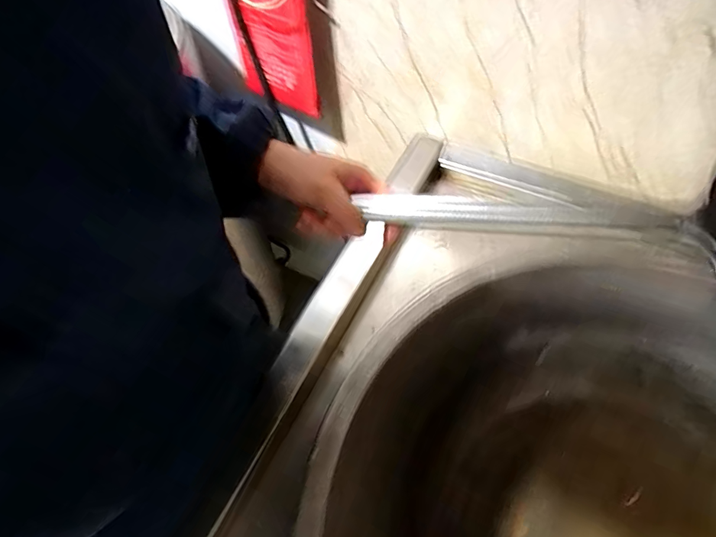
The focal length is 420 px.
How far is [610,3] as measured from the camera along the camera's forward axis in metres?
0.48

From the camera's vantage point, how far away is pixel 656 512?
60.8 cm

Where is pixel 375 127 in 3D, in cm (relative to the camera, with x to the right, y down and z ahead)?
(3.3, -27.0, 80.4)

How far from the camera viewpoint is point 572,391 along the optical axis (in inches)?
25.49

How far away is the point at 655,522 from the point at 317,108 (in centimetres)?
84.8

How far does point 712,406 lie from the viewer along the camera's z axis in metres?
0.59

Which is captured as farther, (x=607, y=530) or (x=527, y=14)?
(x=607, y=530)

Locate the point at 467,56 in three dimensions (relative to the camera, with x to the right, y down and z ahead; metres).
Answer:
(0.161, -0.309, 0.614)

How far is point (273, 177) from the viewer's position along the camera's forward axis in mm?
358

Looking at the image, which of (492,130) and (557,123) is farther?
(492,130)

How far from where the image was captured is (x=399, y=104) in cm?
73.8

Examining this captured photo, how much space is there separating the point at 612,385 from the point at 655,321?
0.377 feet

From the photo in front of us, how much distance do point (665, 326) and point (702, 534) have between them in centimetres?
28.9

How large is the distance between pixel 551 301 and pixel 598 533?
34.0 centimetres

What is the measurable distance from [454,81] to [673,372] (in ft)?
1.77

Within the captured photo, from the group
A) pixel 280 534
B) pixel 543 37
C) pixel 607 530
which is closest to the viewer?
pixel 280 534

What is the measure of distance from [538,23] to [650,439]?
608 millimetres

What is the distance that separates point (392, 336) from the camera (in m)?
0.56

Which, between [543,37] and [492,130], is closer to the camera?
[543,37]

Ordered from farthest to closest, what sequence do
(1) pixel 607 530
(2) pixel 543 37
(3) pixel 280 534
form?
1. (1) pixel 607 530
2. (2) pixel 543 37
3. (3) pixel 280 534

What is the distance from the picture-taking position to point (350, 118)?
817 mm

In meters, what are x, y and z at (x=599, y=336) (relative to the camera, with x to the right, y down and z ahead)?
(0.362, 0.102, 0.632)

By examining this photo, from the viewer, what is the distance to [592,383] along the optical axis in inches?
25.34
